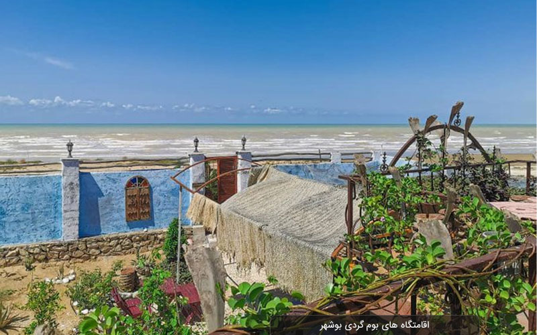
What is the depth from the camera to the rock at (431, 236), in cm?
167.2
